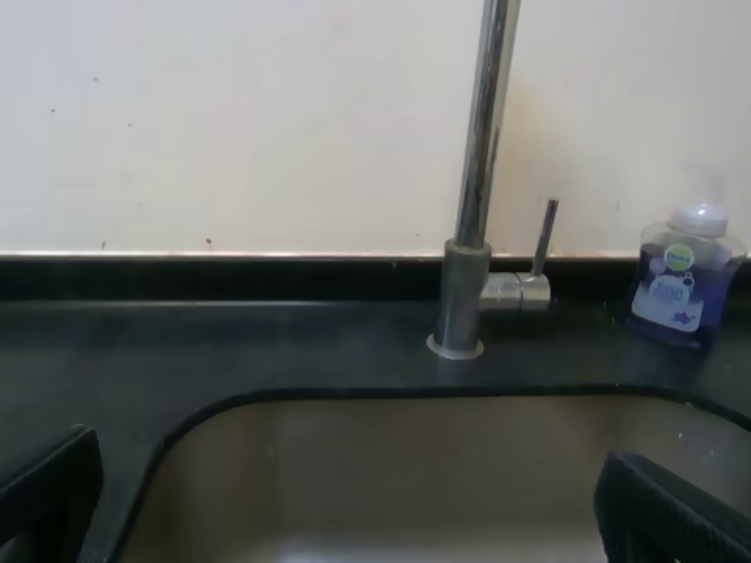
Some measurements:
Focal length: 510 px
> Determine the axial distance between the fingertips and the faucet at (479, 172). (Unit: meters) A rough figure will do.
0.29 m.
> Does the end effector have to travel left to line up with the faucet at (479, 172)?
Nope.
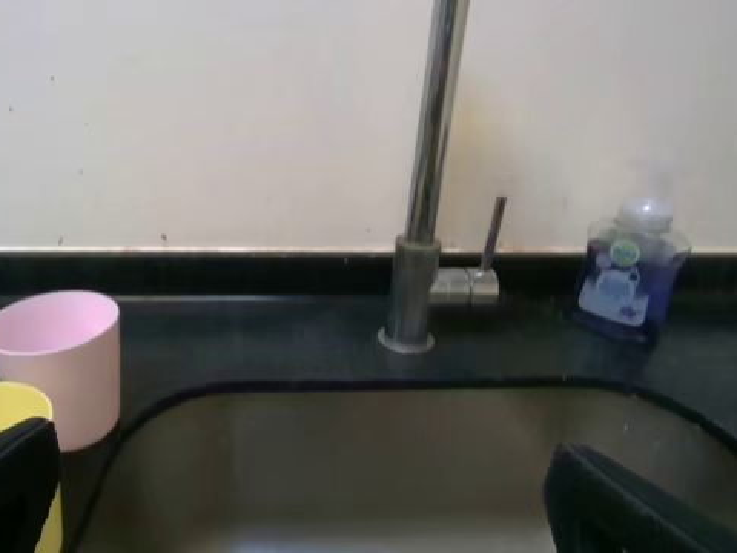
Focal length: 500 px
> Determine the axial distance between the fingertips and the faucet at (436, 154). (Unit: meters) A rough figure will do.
0.30 m.
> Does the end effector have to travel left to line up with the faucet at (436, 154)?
Nope.
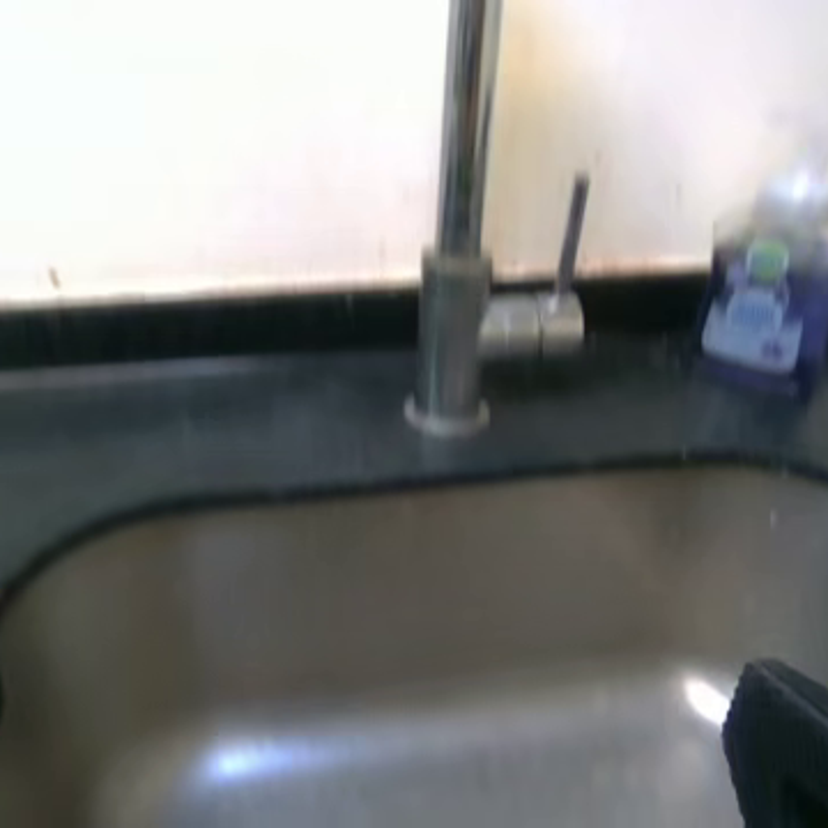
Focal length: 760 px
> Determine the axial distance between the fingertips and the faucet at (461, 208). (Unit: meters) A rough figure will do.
0.30 m.
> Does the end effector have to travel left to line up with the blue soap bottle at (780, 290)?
Nope.
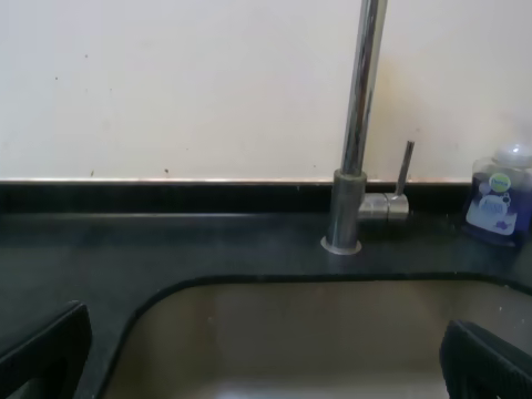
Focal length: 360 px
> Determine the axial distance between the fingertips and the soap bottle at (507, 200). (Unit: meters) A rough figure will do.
0.32 m.
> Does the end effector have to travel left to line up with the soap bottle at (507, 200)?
Nope.
